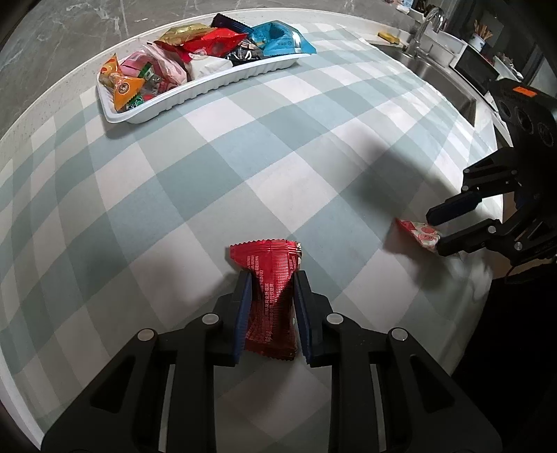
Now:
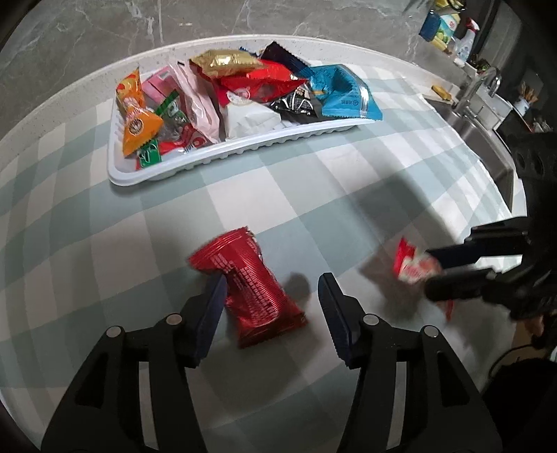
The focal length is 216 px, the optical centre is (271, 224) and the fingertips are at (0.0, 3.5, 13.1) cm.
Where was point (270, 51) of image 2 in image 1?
[216, 20]
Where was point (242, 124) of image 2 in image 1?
[203, 72]
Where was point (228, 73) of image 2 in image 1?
[187, 39]
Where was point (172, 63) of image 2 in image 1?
[143, 43]
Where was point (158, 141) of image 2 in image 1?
[141, 95]
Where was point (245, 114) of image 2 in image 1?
[204, 64]
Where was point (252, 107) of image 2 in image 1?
[209, 59]
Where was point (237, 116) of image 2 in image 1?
[199, 67]
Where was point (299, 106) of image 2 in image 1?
[246, 55]
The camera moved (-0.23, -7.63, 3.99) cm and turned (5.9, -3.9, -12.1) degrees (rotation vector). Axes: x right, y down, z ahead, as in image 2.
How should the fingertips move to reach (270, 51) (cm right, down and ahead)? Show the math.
Match in image 1: (216, 20)
Lens distortion: too large to triangulate
Depth by eye ~ 16.3 cm
Right of the camera ~ -0.1 cm
Down from the camera ~ -17.3 cm
From the fingertips = (right, down, depth) - fingertips = (-0.1, -17.3, 16.3) - (0.0, 3.5, 13.1) = (-0.1, -20.8, 3.2) cm
Between the fingers? no
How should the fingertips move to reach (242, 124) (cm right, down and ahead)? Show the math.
Match in image 1: (203, 72)
Lens distortion: too large to triangulate
Depth by eye ~ 16.9 cm
Right of the camera ~ -2.5 cm
Down from the camera ~ -8.6 cm
From the fingertips = (right, down, depth) - fingertips = (-2.5, -8.6, 16.9) - (0.0, 3.5, 13.1) = (-2.5, -12.1, 3.8) cm
Between the fingers? no
